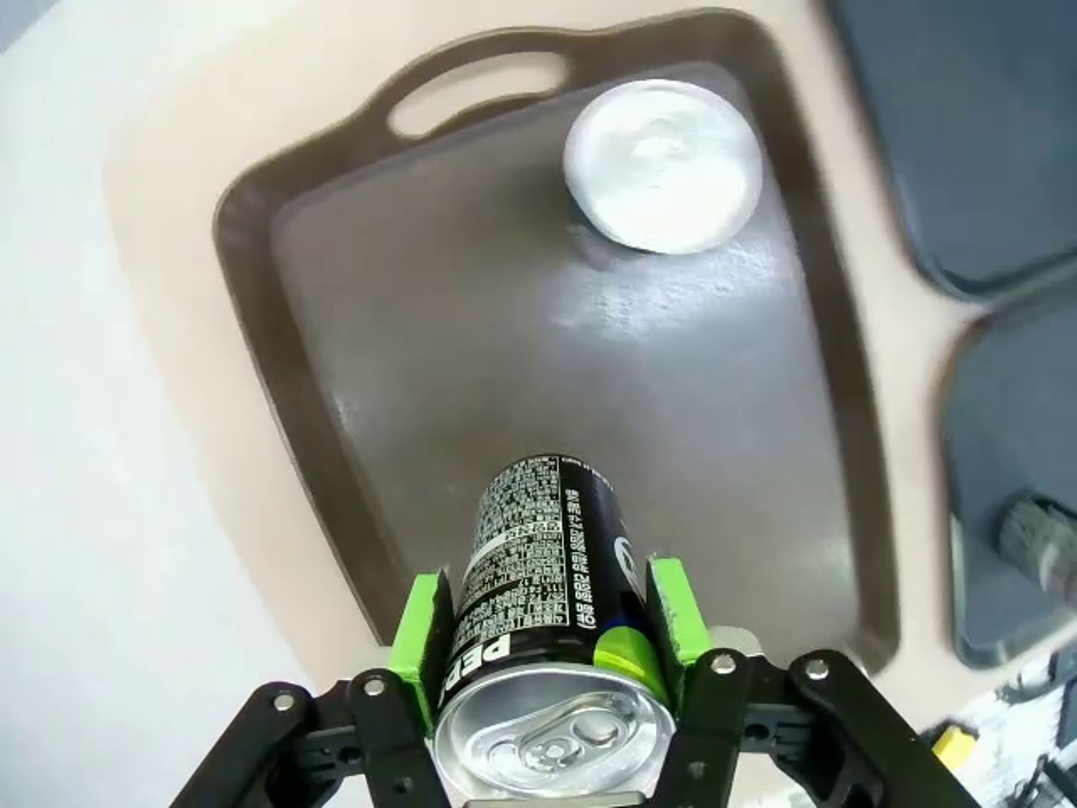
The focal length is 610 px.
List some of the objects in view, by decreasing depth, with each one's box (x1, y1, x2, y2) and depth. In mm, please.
yellow plastic object: [932, 726, 978, 771]; 535 mm
dark gray tray: [944, 288, 1077, 667]; 301 mm
brown plastic tray: [215, 10, 899, 668]; 288 mm
dark gray tray: [828, 0, 1077, 298]; 251 mm
white round lid: [564, 79, 762, 254]; 161 mm

